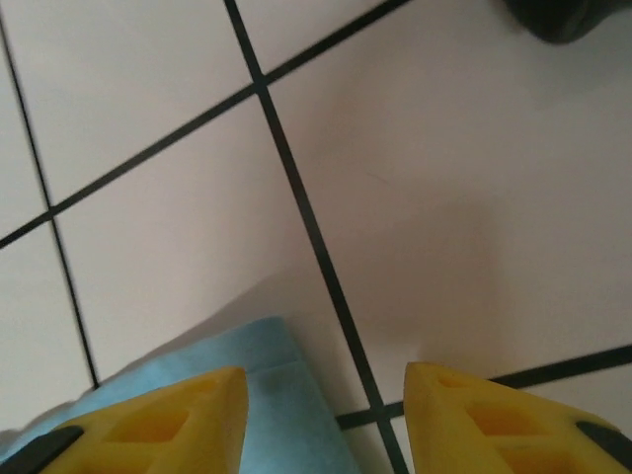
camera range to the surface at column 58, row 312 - 14.9 centimeters
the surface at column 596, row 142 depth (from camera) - 8.6 centimeters
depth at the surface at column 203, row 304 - 12.4 centimeters
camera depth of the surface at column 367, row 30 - 10.5 centimeters
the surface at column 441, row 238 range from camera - 9.8 centimeters
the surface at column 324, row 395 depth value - 10.9 centimeters
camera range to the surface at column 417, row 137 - 10.0 centimeters
